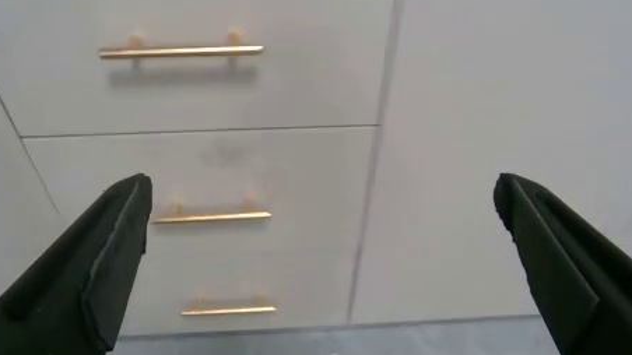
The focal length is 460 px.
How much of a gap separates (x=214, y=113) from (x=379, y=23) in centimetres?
20.3

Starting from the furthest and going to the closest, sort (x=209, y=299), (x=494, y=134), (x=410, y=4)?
(x=209, y=299) > (x=494, y=134) > (x=410, y=4)

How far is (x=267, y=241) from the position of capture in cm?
66.4

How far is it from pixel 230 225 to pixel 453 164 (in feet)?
1.025

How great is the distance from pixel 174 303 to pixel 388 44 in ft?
1.766

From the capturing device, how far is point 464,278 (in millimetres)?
787

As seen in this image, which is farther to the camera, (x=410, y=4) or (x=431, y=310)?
(x=431, y=310)

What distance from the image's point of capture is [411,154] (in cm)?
58.6

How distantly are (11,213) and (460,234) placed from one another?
638 mm

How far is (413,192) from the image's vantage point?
2.075ft

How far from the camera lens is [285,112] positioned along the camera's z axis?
0.525m

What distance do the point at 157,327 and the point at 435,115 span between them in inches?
23.37

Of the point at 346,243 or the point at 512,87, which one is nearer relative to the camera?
the point at 512,87

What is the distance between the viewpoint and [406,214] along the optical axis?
0.658 m

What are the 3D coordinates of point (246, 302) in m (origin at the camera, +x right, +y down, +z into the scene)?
(-0.118, 0.213, 0.760)

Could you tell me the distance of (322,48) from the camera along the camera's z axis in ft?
1.566

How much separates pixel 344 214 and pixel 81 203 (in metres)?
0.352

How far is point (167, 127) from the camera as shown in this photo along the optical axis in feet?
1.711

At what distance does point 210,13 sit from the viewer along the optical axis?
1.445 feet

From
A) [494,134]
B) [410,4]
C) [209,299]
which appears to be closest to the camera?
[410,4]

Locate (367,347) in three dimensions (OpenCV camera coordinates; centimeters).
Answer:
(10.4, 35.0, 92.8)

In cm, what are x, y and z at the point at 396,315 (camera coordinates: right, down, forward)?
(14.6, 25.4, 83.4)
